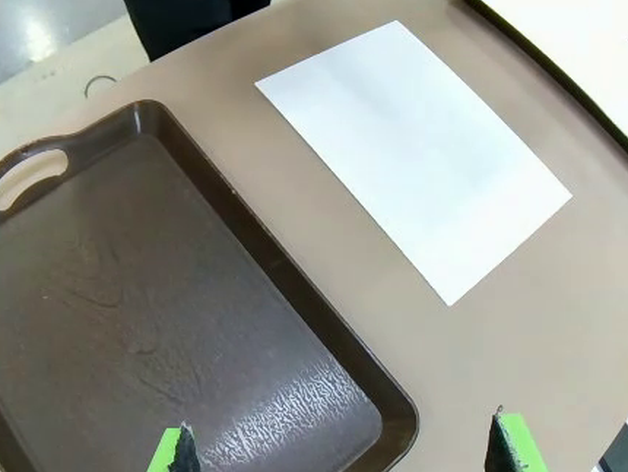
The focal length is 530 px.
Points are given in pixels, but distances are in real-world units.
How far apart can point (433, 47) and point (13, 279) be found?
519 mm

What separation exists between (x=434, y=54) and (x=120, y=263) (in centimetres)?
42.4

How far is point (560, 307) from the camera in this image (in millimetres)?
478

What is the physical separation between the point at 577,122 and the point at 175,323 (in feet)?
1.706

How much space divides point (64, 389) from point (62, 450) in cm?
4.9

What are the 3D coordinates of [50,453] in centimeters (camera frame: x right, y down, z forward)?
(-20.8, 16.7, 35.2)

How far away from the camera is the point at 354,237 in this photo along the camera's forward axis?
475 millimetres

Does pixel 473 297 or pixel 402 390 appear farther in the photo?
pixel 473 297

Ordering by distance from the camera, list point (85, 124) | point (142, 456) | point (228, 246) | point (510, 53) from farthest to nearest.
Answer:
1. point (510, 53)
2. point (85, 124)
3. point (228, 246)
4. point (142, 456)

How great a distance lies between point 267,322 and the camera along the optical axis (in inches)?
16.71

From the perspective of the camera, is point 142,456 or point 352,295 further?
point 352,295

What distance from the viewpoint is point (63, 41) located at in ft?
5.537

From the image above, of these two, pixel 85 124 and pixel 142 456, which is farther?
pixel 85 124

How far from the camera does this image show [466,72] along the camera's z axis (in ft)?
1.939

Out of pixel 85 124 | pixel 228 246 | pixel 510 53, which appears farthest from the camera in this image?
pixel 510 53

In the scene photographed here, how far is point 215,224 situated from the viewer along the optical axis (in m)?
0.454

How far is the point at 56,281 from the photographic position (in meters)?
0.411

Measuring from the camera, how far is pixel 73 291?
16.14 inches

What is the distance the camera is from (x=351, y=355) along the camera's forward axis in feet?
1.356

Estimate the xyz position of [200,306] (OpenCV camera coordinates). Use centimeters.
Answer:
(-9.3, 5.7, 42.2)

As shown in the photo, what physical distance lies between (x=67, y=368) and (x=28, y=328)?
0.051 metres

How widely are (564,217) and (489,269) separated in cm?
12.3

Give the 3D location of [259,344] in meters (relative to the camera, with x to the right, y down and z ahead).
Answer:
(-0.044, 0.086, 0.416)
